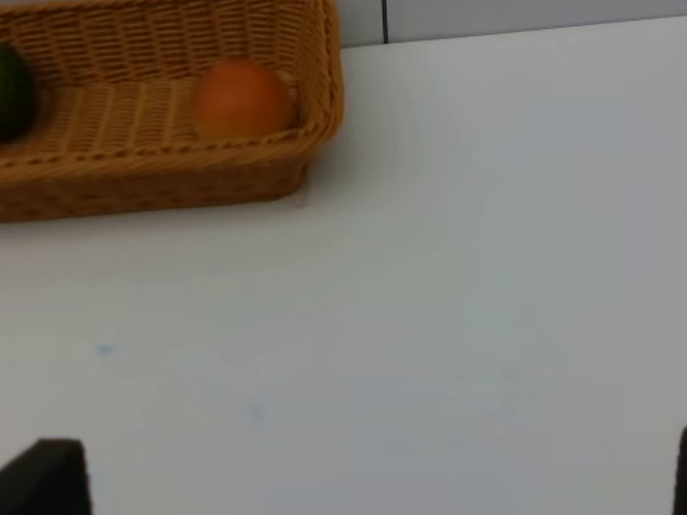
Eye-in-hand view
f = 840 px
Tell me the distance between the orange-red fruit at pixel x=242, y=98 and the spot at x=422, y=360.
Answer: 0.209 meters
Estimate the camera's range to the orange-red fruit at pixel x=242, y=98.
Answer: 0.542 meters
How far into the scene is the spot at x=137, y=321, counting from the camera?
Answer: 0.495 meters
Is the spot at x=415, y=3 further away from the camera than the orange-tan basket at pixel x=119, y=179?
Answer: yes
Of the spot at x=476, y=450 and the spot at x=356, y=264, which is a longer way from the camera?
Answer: the spot at x=356, y=264
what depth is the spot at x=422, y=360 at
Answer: 0.459 meters
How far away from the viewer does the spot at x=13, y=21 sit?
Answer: 0.618 meters
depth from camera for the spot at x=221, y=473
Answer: 0.423 meters
